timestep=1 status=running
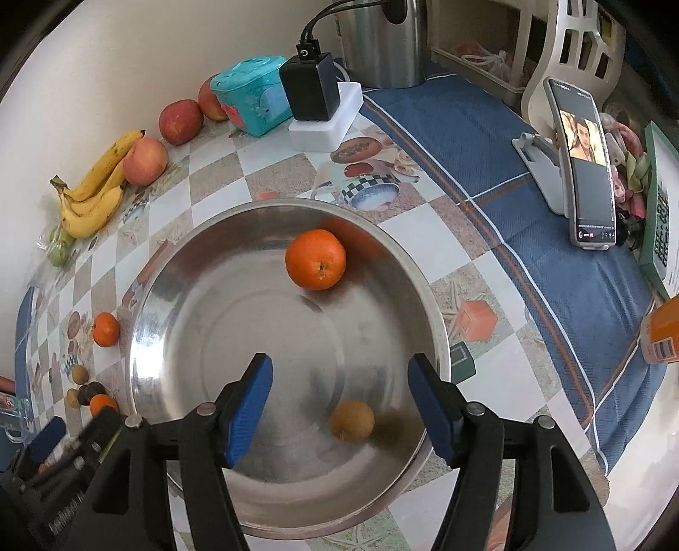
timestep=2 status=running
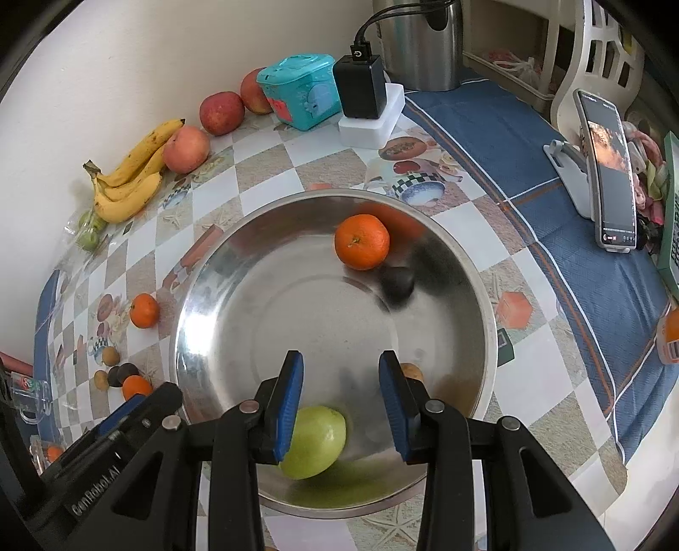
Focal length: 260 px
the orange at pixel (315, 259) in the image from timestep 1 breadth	4.0 cm.
